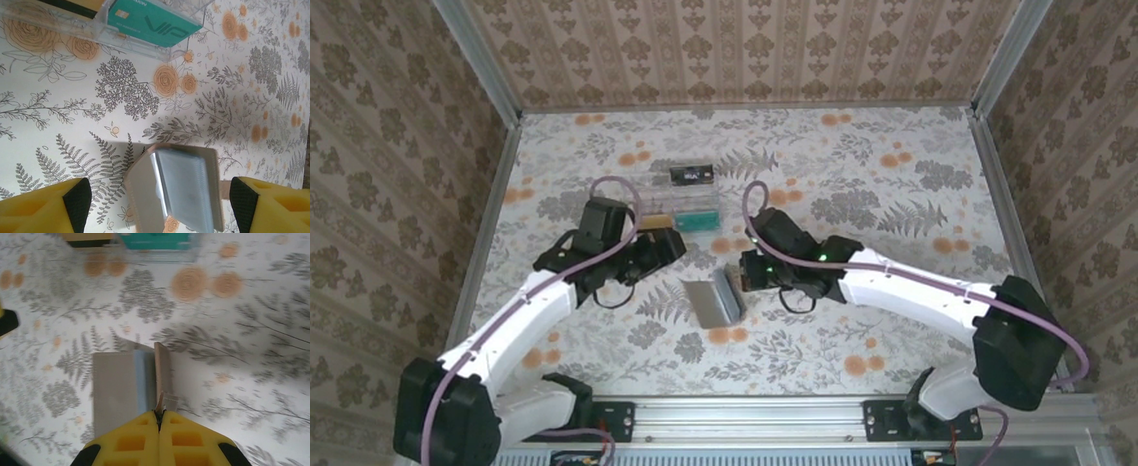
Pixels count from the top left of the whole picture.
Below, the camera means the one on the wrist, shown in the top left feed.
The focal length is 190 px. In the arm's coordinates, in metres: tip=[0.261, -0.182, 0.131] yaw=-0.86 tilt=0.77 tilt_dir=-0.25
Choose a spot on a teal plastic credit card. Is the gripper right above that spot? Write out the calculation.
Teal plastic credit card: pixel (155, 22)
Spot straight below the gripper: (86, 149)
Offset right in the picture: about 0.058 m
Offset up in the picture: about 0.122 m
Picture right, in the arm's axes = (cos(yaw), sin(yaw)) = (cos(-0.86), sin(-0.86)) = (0.652, -0.758)
Picture up, in the arm's axes = (-sin(yaw), cos(yaw)) = (0.758, 0.652)
Move = offset right * picture right + offset up * picture up = 0.058 * (0.652, -0.758) + 0.122 * (0.758, 0.652) = (0.130, 0.036) m
Target = tip + move = (0.261, -0.182) + (0.130, 0.036) = (0.391, -0.146) m
Length of the move = sqrt(0.130^2 + 0.036^2) = 0.135 m
Lined up (within 0.02 m)? 0.135 >= 0.02, so no
